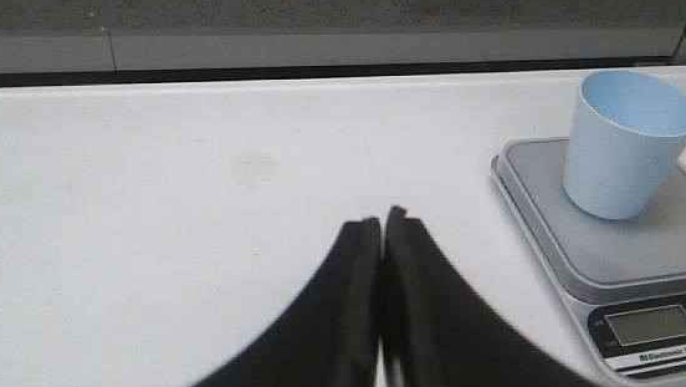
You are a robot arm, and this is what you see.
- What's the depth to the light blue cup at [644, 136] (inches)?
- about 14.2 in
- What's the depth to the scale at [671, 304] (inches)?
- about 15.1 in
- how long the light blue cup at [644, 136] is (inches)?
- about 4.0 in
